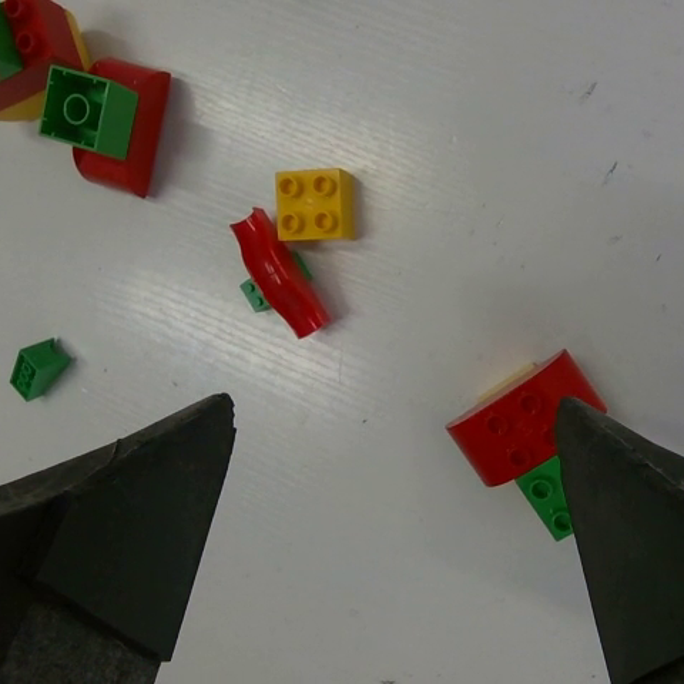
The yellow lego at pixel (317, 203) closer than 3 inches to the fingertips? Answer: no
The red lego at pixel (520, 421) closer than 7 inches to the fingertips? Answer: yes
